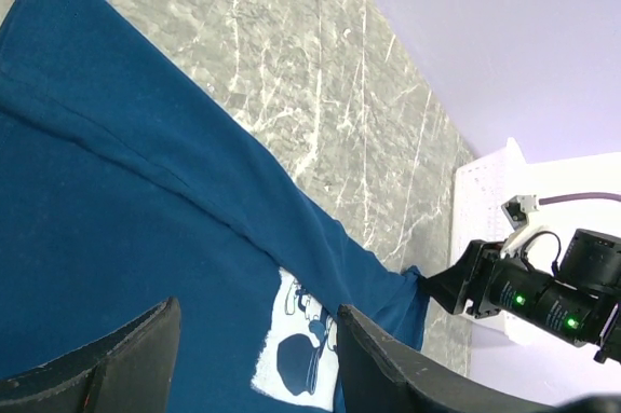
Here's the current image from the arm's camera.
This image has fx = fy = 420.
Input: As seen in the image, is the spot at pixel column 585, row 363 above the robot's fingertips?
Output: No.
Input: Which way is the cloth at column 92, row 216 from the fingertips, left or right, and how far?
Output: I'd say 0.105 m to the left.
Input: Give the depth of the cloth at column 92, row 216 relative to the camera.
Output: I'd estimate 0.255 m.
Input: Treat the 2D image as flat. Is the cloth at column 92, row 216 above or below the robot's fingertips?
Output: In the 2D image, the cloth at column 92, row 216 is above the robot's fingertips.
